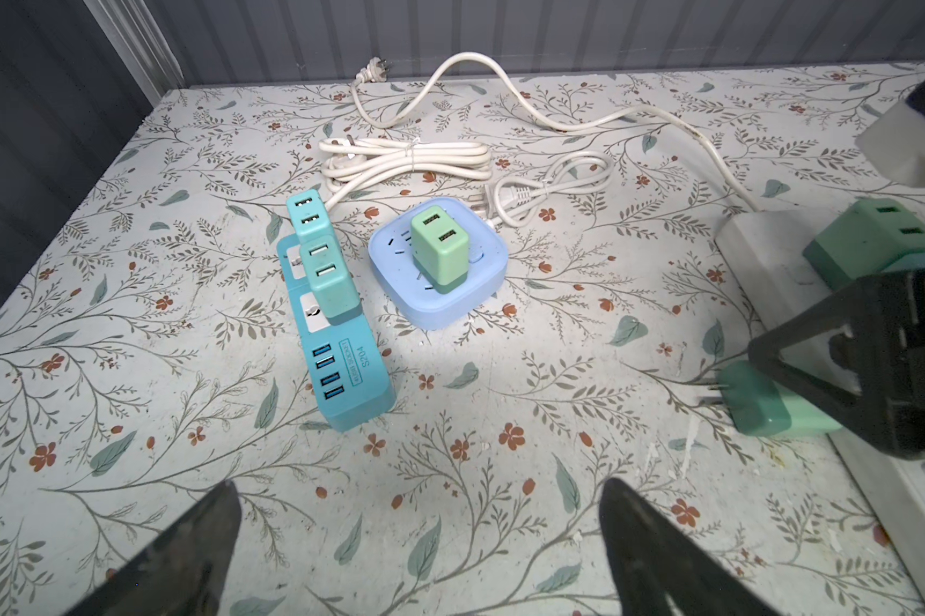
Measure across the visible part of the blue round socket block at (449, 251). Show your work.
Physical size ~ 10.1 cm
Edge pixels: (389, 296), (487, 224)
Size in the image = sqrt((487 - 389)**2 + (296 - 224)**2) = 122 px
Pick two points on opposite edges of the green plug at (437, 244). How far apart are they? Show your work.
Physical size ~ 5.5 cm
Edge pixels: (413, 216), (465, 277)
Size in the image = sqrt((465 - 413)**2 + (277 - 216)**2) = 80 px
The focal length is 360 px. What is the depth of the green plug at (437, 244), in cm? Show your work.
Distance = focal length * physical size / size in the image = 360 * 5.5 / 80 = 24.8 cm
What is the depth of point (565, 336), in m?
0.28
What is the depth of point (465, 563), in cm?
21.0
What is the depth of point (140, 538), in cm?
22.7
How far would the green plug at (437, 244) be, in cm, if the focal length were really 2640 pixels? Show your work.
Distance = focal length * physical size / size in the image = 2640 * 5.5 / 80 = 181.5 cm
